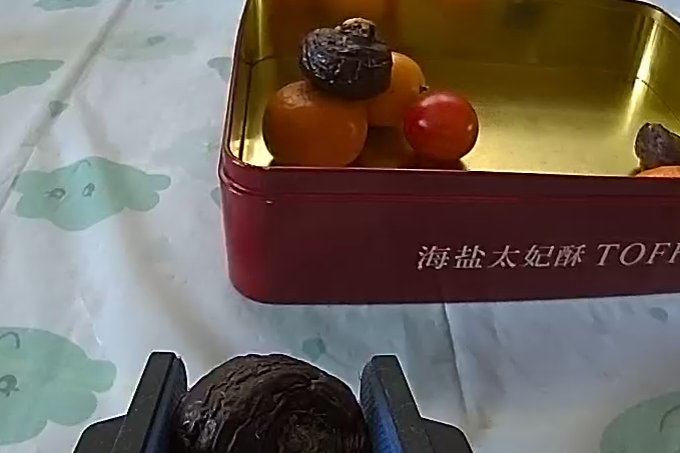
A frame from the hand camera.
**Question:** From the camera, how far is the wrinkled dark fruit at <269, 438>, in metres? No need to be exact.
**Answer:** Somewhere near 0.10 metres.

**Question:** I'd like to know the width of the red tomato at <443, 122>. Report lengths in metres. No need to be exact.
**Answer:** Close to 0.03 metres.

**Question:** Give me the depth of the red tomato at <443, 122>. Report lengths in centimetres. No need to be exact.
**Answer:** Looks like 24 centimetres.

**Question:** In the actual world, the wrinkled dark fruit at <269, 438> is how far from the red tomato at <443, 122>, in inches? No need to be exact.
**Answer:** approx 7 inches

